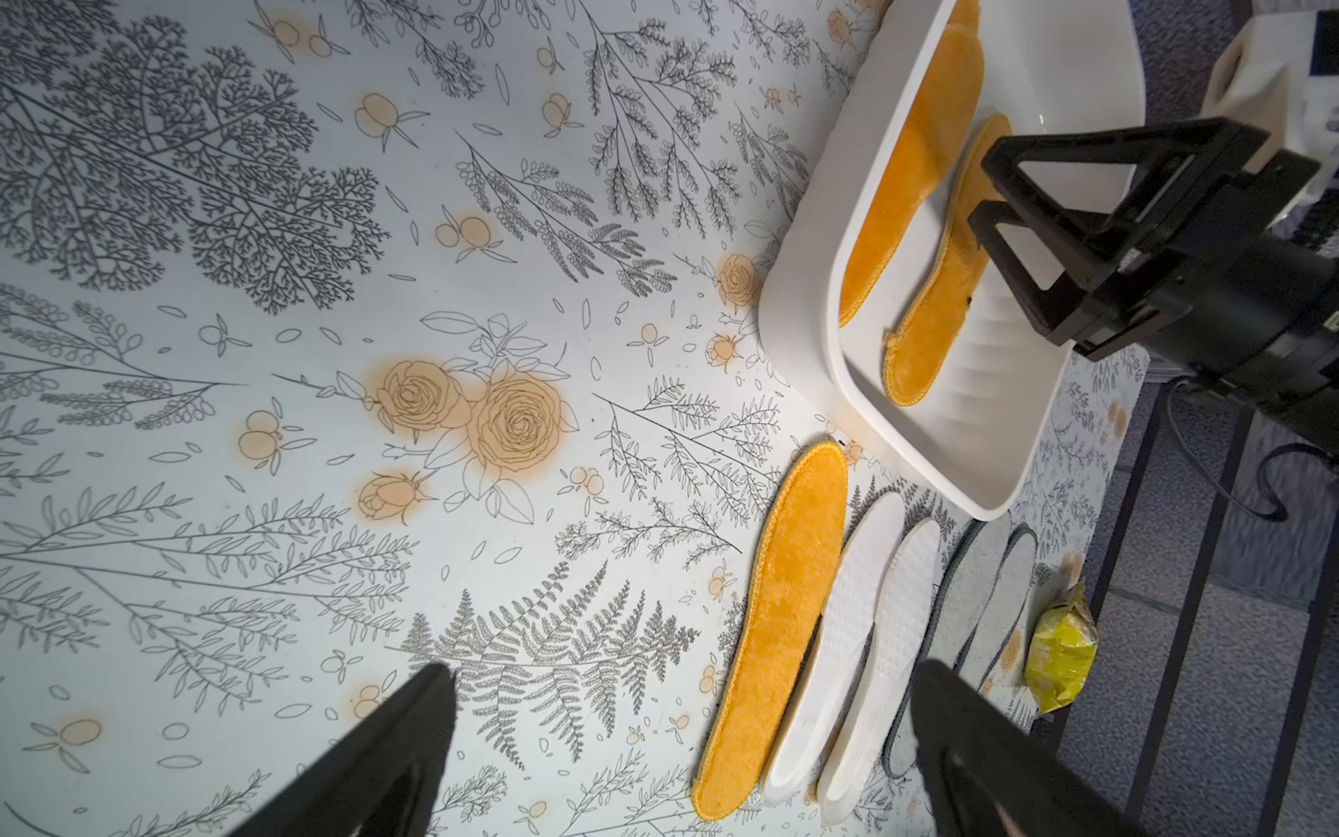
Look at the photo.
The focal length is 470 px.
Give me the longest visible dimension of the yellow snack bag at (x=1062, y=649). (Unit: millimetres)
It's about 146 mm long.
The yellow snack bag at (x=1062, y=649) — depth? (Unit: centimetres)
Looks like 52.0 cm.
